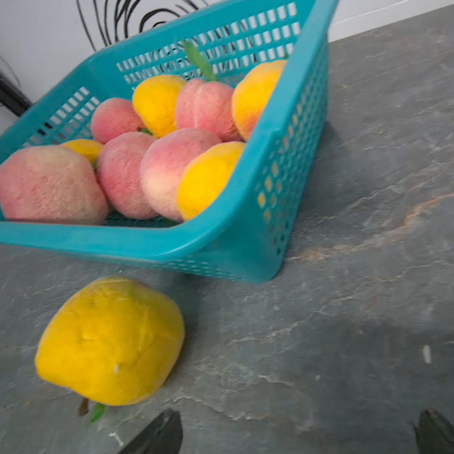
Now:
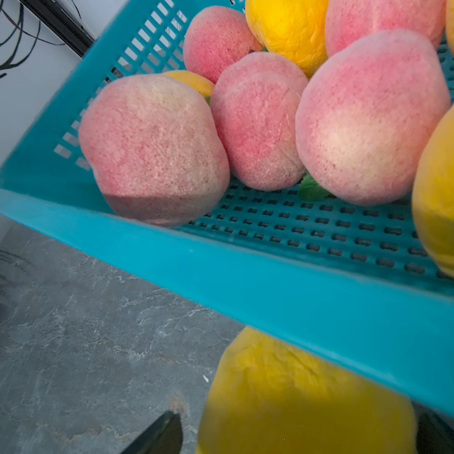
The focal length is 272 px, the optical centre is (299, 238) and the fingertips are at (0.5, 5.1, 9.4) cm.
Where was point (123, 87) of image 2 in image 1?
[25, 153]
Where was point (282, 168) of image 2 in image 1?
[144, 202]
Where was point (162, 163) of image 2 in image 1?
[48, 198]
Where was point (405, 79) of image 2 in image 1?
[183, 154]
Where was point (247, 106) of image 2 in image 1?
[115, 164]
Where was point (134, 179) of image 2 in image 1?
[28, 207]
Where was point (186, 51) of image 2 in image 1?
[92, 126]
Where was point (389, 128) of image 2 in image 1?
[175, 178]
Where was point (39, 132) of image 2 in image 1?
out of view
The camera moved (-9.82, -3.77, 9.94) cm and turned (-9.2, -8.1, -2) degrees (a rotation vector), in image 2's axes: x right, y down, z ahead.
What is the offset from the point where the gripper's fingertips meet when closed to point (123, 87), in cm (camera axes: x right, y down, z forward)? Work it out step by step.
Same point in image 1: (25, 153)
Lens distortion: small
With the camera's turn undone = (25, 153) rotated by (9.2, 8.1, 2) degrees = (83, 107)
Disparity in x = 83 - 123 = -40 px
Pixels from centre = 83 - 299 = -216 px
Depth = (focal length * move right - pixels from centre * move ahead) / disparity = (272 * (-9.82) - (-216) * 9.94) / (-40) = (-2671.04 - (-2147.04)) / (-40) = -524 / (-40) = 13.1 cm
Right of the camera ~ -8.5 cm
Down from the camera ~ -6.9 cm
Offset = (right, down, depth) - fingertips = (-8.5, -6.9, 13.1) - (0.5, 5.1, 9.4) = (-9.0, -12.0, 3.7) cm
Between the fingers? no
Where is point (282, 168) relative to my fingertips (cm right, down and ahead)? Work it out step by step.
Same point in image 1: (144, 202)
Lens distortion: small
With the camera's turn undone = (144, 202) rotated by (9.2, 8.1, 2) degrees = (189, 156)
Disparity in x = 189 - 282 = -93 px
Pixels from centre = 189 - 299 = -110 px
Depth = (focal length * move right - pixels from centre * move ahead) / disparity = (272 * (-9.82) - (-110) * 9.94) / (-93) = (-2671.04 - (-1093.4)) / (-93) = -1577.64 / (-93) = 17.0 cm
Right of the camera ~ -1.1 cm
Down from the camera ~ -4.1 cm
Offset = (right, down, depth) - fingertips = (-1.1, -4.1, 17.0) - (0.5, 5.1, 9.4) = (-1.6, -9.2, 7.6) cm
Between the fingers? no
